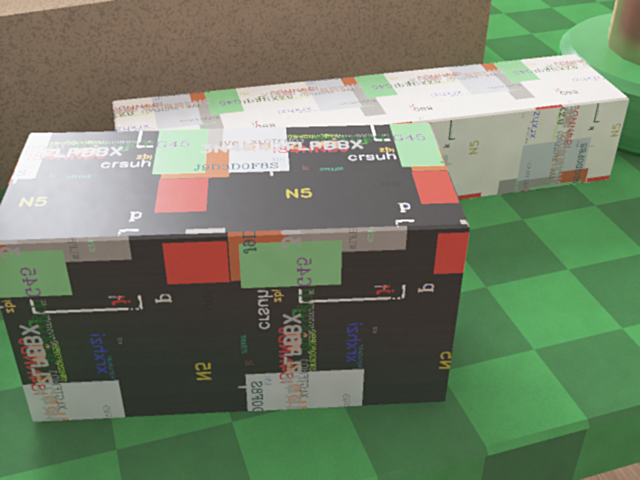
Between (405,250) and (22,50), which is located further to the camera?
(22,50)

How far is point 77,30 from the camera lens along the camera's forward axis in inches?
13.14

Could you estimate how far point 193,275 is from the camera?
0.732ft

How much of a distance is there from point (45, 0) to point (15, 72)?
0.736 feet

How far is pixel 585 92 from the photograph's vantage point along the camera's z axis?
34.7cm

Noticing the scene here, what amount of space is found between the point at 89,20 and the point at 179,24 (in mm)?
37

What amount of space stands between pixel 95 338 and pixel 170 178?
0.050 metres

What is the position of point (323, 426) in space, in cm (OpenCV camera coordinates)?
(0.1, 5.7, 25.2)

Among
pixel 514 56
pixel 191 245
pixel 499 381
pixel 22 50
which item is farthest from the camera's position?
pixel 514 56

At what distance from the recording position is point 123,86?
0.355m

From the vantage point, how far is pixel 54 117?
35.0cm

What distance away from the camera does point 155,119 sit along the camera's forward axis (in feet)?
1.065

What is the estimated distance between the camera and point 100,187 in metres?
0.233

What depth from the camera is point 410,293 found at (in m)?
0.233

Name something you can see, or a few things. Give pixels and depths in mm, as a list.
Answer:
- box (231, 269): 223 mm

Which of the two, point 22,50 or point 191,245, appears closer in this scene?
point 191,245

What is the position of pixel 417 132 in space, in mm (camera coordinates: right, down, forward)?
(31, -34, 261)

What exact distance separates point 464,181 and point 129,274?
6.78 inches
